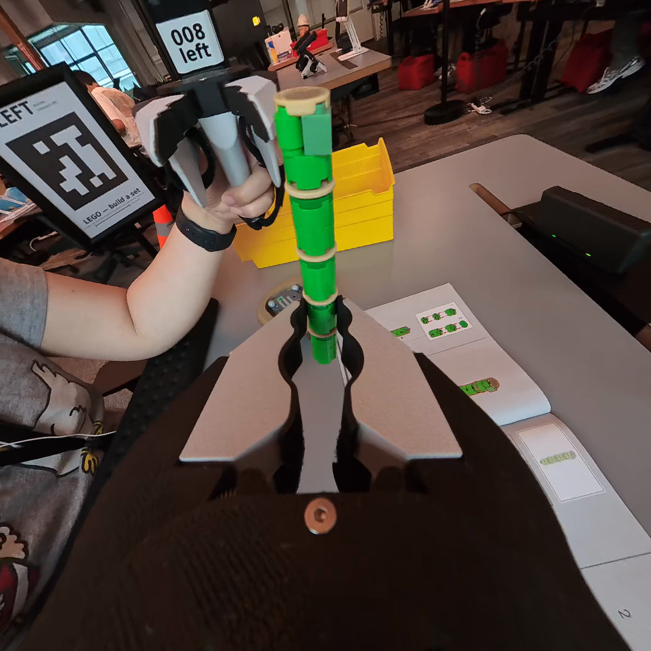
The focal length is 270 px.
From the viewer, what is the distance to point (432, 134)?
101.28 inches

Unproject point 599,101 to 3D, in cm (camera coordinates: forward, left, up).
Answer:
(205.9, -206.9, 168.8)

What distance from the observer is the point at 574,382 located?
259 millimetres

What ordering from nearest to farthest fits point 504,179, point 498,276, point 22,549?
point 22,549
point 498,276
point 504,179

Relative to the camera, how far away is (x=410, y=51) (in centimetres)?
393.4

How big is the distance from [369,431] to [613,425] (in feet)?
0.944

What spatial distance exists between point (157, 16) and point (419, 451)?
312mm

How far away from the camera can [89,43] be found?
4.895 m

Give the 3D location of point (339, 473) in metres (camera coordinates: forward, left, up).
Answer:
(0.264, -0.014, -0.143)

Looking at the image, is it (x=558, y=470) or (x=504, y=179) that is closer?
(x=558, y=470)

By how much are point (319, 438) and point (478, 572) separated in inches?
10.40

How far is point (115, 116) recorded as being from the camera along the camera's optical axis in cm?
212.8

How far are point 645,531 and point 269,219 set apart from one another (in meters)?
0.390

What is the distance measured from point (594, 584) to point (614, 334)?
8.68 inches

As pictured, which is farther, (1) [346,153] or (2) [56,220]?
(2) [56,220]

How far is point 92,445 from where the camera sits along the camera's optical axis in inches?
13.43

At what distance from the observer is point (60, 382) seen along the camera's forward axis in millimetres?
338

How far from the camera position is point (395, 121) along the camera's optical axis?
10.129 ft

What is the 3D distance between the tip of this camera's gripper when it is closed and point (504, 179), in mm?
553

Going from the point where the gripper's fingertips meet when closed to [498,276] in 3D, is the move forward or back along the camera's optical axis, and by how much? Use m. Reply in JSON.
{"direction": "forward", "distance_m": 0.212}

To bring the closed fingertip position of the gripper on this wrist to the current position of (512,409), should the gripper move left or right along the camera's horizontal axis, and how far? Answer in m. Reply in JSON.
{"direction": "right", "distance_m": 0.172}

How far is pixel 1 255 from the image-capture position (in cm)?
185.2

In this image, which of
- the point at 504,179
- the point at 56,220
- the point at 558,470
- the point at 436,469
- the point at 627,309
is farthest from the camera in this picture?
the point at 56,220

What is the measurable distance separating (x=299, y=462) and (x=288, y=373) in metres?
0.218

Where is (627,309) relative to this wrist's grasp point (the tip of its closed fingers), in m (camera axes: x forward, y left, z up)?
(0.137, -0.322, 0.004)

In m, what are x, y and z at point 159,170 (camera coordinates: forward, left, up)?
(2.321, 1.411, 1.321)

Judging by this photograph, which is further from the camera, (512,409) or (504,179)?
(504,179)
